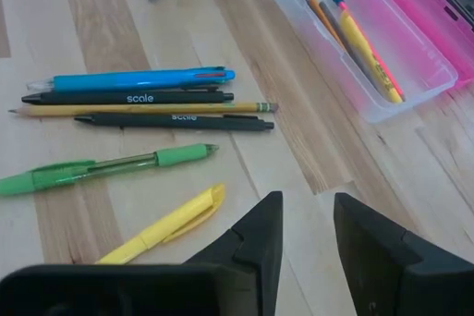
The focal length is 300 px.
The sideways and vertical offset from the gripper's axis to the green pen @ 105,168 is 125 millimeters to the left and 23 millimeters down.
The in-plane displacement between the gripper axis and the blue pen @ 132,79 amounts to 124 millimeters to the left and 28 millimeters up.
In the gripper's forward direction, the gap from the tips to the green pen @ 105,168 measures 83 millimeters.
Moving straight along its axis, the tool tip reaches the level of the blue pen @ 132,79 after 138 millimeters.
